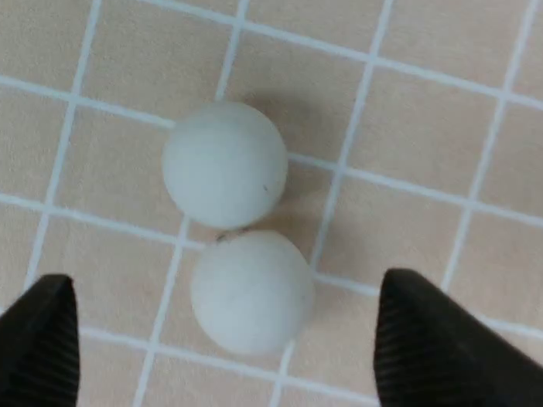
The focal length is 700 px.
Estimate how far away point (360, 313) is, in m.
0.249
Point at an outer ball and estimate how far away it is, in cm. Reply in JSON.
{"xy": [251, 291], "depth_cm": 20.8}
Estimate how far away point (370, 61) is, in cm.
23.8
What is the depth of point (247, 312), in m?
0.208
